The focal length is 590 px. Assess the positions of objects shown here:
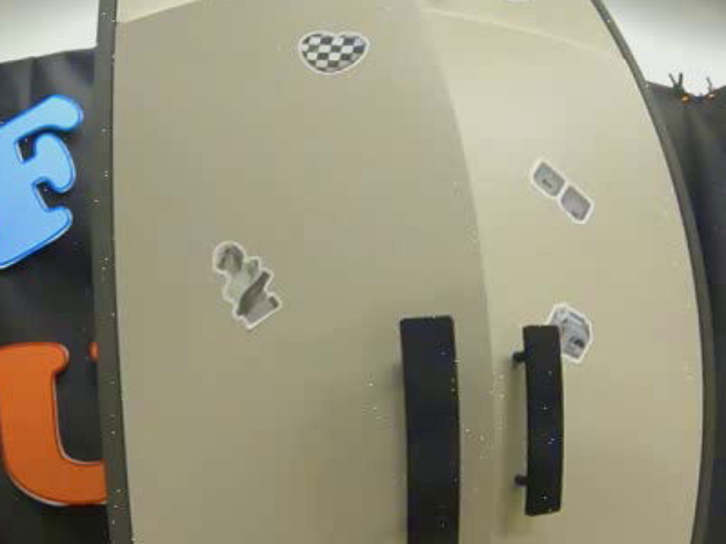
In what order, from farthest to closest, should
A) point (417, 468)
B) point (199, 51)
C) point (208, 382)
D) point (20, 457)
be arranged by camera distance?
1. point (20, 457)
2. point (199, 51)
3. point (208, 382)
4. point (417, 468)

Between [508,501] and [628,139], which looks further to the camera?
[628,139]

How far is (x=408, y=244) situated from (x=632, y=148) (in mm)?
241

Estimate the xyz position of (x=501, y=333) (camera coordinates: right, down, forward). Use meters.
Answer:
(0.084, 0.038, 0.346)

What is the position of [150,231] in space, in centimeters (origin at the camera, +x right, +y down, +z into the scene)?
(-14.6, -3.6, 39.1)

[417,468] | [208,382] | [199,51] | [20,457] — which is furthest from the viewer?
[20,457]

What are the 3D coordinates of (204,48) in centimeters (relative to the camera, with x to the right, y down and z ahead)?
(-10.8, -20.7, 42.0)

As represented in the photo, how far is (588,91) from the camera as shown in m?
0.436

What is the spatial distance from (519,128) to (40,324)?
84.3 centimetres

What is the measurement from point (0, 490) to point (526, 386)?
0.898 metres

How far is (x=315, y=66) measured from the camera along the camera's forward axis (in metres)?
0.394

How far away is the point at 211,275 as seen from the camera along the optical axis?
37.4 centimetres

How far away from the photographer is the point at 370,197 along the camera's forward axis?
1.193 ft

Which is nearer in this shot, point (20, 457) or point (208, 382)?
point (208, 382)

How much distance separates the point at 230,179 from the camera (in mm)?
388

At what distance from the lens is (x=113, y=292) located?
0.387m

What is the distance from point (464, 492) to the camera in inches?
12.19

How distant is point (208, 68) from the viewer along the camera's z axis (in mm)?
414

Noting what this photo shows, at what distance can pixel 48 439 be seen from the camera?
823 millimetres

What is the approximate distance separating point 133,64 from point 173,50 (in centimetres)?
3.7

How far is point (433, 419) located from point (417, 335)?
0.053 m

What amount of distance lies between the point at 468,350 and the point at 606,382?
0.398ft
